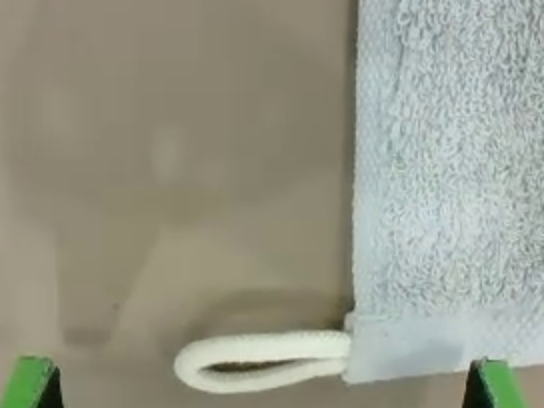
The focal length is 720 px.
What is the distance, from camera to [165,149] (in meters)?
0.136

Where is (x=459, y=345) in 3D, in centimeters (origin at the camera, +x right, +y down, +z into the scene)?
(4.1, 3.1, 15.4)

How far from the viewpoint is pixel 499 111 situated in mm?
133

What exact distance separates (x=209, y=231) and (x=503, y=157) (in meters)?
0.060

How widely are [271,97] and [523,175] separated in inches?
2.07

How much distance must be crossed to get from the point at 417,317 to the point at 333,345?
1.9 cm

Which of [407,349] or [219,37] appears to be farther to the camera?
[407,349]

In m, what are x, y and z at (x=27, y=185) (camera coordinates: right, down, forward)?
(-0.049, -0.004, 0.139)

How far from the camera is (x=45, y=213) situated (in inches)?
5.56

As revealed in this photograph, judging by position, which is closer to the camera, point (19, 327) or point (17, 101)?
point (17, 101)

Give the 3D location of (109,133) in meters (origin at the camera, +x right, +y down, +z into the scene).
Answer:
(-0.031, -0.013, 0.135)

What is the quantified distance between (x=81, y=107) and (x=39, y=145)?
12mm

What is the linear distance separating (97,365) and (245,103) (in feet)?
0.226

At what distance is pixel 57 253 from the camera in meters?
0.145

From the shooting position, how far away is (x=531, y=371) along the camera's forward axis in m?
0.159

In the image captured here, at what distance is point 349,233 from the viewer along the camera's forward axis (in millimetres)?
144

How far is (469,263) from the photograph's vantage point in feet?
0.479

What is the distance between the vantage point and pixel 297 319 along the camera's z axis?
152 mm

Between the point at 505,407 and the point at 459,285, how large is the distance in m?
0.038

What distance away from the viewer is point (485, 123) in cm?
13.4

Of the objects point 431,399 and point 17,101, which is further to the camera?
point 431,399
